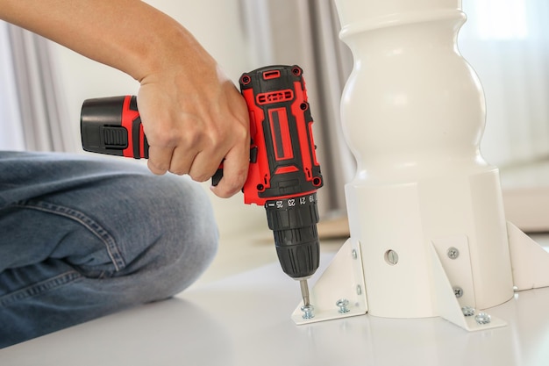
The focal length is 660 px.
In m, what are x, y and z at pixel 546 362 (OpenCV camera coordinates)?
(0.28, 0.18, 0.68)

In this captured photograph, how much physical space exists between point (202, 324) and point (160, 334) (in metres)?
0.07

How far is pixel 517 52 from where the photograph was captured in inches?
118

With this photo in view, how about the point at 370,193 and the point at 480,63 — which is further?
the point at 480,63

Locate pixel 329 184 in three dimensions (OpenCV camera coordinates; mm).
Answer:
(240, 8, 2906)

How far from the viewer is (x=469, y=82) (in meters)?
0.88

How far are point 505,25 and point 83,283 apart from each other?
7.79 feet

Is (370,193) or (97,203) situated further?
(97,203)

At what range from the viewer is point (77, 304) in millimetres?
1285

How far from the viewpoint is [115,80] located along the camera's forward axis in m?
3.08

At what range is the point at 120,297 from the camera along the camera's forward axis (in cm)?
129

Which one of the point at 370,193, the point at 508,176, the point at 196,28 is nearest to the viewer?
the point at 370,193

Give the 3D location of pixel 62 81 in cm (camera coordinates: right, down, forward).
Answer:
(-91, -44, 285)

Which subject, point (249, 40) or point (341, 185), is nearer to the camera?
point (341, 185)

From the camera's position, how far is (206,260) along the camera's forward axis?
56.1 inches

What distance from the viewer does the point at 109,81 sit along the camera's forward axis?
306 cm

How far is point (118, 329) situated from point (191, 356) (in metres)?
0.28

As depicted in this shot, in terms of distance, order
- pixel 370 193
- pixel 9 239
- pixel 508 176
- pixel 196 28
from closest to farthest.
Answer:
pixel 370 193, pixel 9 239, pixel 508 176, pixel 196 28

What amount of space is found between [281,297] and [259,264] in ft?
3.26

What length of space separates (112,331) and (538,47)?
2509mm

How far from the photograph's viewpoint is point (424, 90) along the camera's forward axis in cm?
87

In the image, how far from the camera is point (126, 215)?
129 centimetres

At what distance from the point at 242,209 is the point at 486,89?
1342mm
